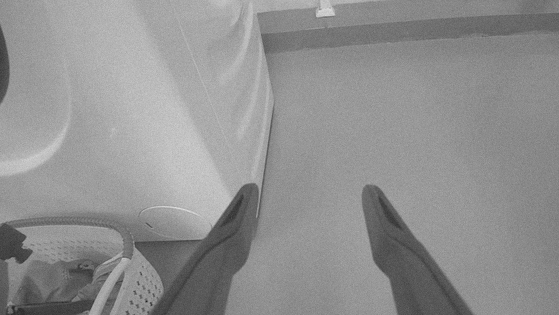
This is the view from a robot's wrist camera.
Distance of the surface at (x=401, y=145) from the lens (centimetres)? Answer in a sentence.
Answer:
The distance between the camera and the surface at (x=401, y=145) comes out to 58.0 centimetres.
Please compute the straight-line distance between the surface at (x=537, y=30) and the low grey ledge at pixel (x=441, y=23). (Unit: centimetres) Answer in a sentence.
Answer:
The distance separating the surface at (x=537, y=30) and the low grey ledge at pixel (x=441, y=23) is roughly 34.8 centimetres.
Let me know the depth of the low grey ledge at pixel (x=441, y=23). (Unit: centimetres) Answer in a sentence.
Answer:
The low grey ledge at pixel (x=441, y=23) has a depth from the camera of 88.6 centimetres.
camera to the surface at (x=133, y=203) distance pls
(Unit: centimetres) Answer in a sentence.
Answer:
The distance from the camera to the surface at (x=133, y=203) is 39.0 centimetres.
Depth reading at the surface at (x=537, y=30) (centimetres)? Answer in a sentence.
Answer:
The z-distance from the camera to the surface at (x=537, y=30) is 84.4 centimetres.
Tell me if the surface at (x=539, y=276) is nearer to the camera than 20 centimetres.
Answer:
No
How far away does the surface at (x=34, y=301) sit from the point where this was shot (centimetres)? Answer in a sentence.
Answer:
The distance between the camera and the surface at (x=34, y=301) comes out to 36.8 centimetres.
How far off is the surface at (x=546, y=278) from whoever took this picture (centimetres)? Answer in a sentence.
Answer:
From the look of it, the surface at (x=546, y=278) is 33.9 centimetres from the camera.
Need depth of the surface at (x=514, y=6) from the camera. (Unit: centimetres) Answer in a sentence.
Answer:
The surface at (x=514, y=6) lies at roughly 88.4 centimetres from the camera.
